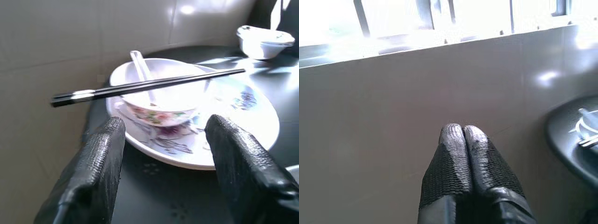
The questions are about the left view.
Q: What distance is the small bowl at column 161, row 100 from the camera at? Reply in plain English.
A: The camera is separated from the small bowl at column 161, row 100 by 25.5 centimeters.
Q: which one closer to camera, the spot at column 287, row 165 or the white spoon at column 141, row 70? Reply in plain English.
A: Checking the spot at column 287, row 165 against the white spoon at column 141, row 70, the one with less depth is the spot at column 287, row 165.
Q: How distant is the white spoon at column 141, row 70 from the plate at column 233, row 117? Reply in plain English.
A: The white spoon at column 141, row 70 lies at a distance from the plate at column 233, row 117 of about 14.4 centimeters.
Q: Guess how far the plate at column 233, row 117 is from the lens. Reply in plain English.
A: The picture puts the plate at column 233, row 117 at a depth of 25.0 centimeters.
Q: From this vantage point, how far off is the spot at column 191, row 136? Reply in plain English.
A: In camera coordinates, the spot at column 191, row 136 has a depth of 22.0 centimeters.
Q: I'm trying to figure out if the spot at column 154, row 16 or the spot at column 144, row 201 is closer to the camera. Which? Reply in plain English.
A: Between the spot at column 144, row 201 and the spot at column 154, row 16, the nearer to the camera turns out to be the spot at column 144, row 201.
Q: What's the distance to the spot at column 149, row 168 from the camera position? Reply in plain English.
A: The camera's distance to the spot at column 149, row 168 comes out to 19.4 centimeters.
Q: Tell me the distance from the viewpoint to the spot at column 295, row 128. Reply in plain English.
A: By my estimate, the spot at column 295, row 128 is 24.3 centimeters from the camera.
